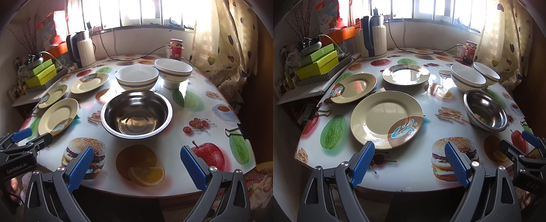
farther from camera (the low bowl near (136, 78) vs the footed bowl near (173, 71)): low bowl
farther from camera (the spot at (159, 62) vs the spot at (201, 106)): spot at (159, 62)
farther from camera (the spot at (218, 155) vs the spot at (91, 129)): spot at (91, 129)
